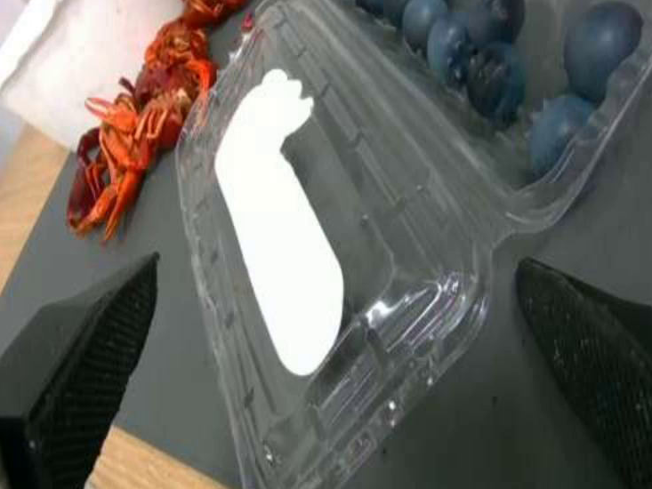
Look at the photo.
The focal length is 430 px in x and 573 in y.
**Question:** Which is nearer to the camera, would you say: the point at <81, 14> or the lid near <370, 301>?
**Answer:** lid near <370, 301>

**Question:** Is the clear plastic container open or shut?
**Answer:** The clear plastic container is open, with its lid folded back flat.

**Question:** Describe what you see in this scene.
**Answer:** A clear plastic clamshell container lies on a dark grey surface, with round dark blue items that look like blueberries in one half and a plain white shape over the other half. Red-orange items that look like crayfish are at the upper left, near something whitish. Two black ridged gripper fingers come in from the left and right edges, and some light wood shows at the left.

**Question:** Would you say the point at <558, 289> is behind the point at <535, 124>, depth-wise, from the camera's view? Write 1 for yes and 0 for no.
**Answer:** 0

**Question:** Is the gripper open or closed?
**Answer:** It is open.

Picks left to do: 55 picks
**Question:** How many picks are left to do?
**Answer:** 55 picks

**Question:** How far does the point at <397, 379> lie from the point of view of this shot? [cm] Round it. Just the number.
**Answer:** 14

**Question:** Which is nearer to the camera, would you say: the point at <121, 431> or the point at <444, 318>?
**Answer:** point at <444, 318>

